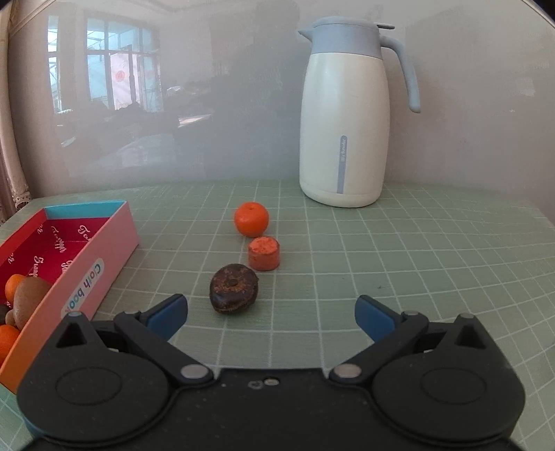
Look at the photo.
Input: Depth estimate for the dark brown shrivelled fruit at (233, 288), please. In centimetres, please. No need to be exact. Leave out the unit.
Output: 20
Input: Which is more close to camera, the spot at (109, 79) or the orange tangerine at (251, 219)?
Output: orange tangerine at (251, 219)
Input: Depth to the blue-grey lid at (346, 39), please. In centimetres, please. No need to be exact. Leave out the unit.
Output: 26
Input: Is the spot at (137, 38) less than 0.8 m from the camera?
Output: yes
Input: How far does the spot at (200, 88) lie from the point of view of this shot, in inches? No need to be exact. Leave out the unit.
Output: 16
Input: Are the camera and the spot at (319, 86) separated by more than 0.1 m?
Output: yes
